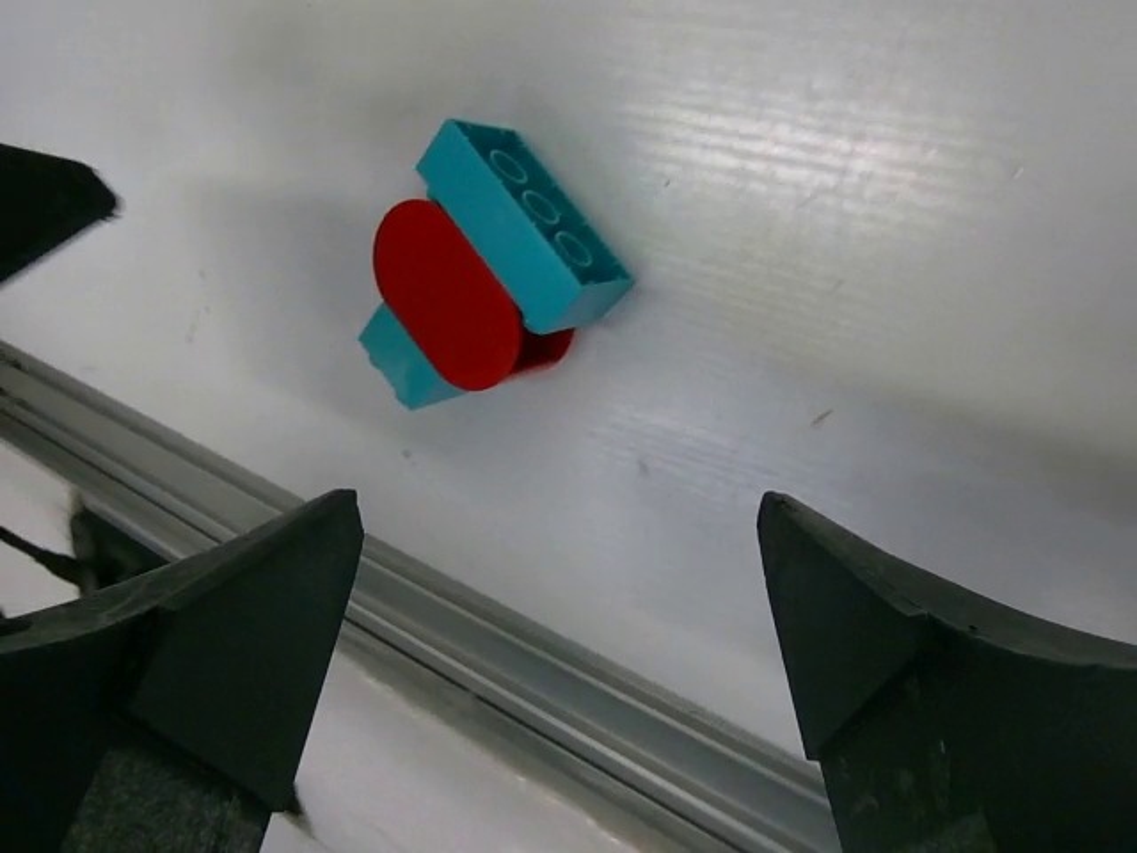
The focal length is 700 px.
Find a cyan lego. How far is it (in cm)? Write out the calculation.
Position in the image: (530, 235)
Edge pixels: (443, 126), (593, 320)
Size in the image = √((593 - 443)² + (320 - 126)²) = 245 px
Physical size ≈ 6.9 cm
Depth = focal length · physical size / size in the image = 700 · 6.9 / 245 = 19.7 cm
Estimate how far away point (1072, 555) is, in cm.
16.7
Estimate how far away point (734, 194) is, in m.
0.188
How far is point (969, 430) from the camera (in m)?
0.172
